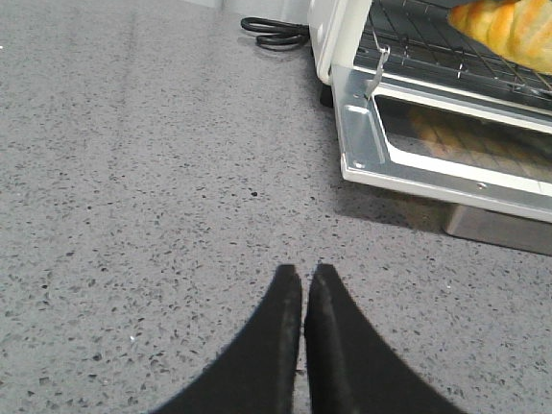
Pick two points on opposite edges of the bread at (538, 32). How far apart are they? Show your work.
Physical span: about 5.6 cm
Edges: (526, 66), (551, 1)
Span in pixels = sqrt((551 - 526)^2 + (66 - 1)^2) = 70 px
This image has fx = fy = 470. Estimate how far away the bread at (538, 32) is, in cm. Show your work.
Distance from the camera = focal length * physical span / span in pixels = 470 * 5.6 / 70 = 37.6 cm
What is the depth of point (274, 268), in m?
0.228
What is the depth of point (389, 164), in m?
0.271
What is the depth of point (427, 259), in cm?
26.1
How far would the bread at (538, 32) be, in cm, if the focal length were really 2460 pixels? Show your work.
Distance from the camera = focal length * physical span / span in pixels = 2460 * 5.6 / 70 = 196.8 cm
